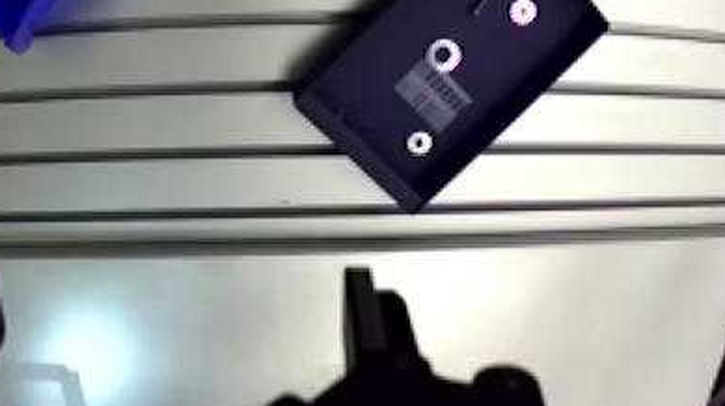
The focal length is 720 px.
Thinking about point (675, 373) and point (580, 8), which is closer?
point (580, 8)

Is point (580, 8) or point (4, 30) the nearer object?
point (4, 30)

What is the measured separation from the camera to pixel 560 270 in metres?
0.595

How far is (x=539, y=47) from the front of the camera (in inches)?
20.52

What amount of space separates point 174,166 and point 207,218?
0.050 meters

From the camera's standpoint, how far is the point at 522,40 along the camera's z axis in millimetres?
517

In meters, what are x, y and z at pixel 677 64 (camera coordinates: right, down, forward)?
(0.265, -0.114, 0.548)

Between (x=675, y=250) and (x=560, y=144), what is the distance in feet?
0.517

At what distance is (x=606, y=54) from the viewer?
0.538 meters

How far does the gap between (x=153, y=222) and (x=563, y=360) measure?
38.4cm

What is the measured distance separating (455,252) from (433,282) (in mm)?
30

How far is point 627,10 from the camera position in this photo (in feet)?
1.722

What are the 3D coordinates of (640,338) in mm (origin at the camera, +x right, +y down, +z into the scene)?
(266, 127, 636)

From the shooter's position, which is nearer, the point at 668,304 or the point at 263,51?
the point at 263,51

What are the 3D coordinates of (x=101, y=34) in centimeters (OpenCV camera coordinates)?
(-18.6, -12.2, 48.0)

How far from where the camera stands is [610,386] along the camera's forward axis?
25.72 inches

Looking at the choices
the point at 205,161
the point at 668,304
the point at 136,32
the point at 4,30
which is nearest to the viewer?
the point at 4,30

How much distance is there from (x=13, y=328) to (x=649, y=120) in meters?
0.565

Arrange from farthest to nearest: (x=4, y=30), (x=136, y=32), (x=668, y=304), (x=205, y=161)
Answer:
(x=668, y=304) → (x=205, y=161) → (x=136, y=32) → (x=4, y=30)

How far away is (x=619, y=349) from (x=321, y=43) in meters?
0.395

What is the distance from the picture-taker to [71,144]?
50.9cm

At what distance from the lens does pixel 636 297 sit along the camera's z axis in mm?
618

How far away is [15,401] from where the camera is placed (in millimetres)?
577
